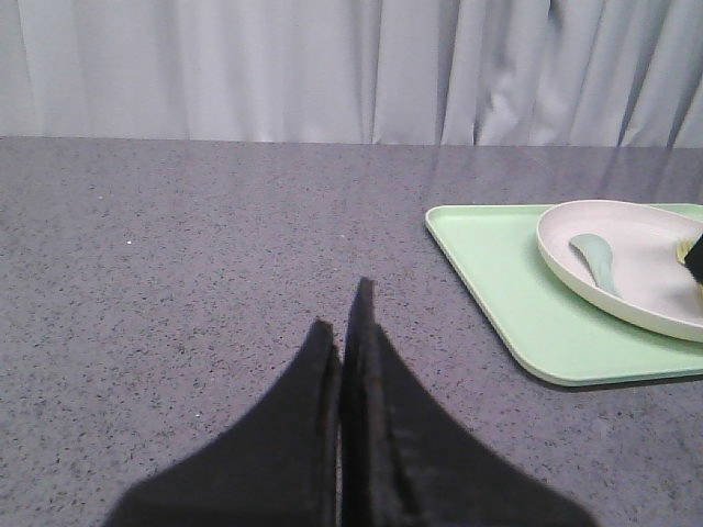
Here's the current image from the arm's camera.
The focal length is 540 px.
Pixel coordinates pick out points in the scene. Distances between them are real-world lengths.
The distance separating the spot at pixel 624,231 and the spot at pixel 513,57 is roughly 323 mm.
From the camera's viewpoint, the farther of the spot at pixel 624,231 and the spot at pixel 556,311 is the spot at pixel 624,231.
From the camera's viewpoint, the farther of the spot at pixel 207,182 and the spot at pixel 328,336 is the spot at pixel 207,182.
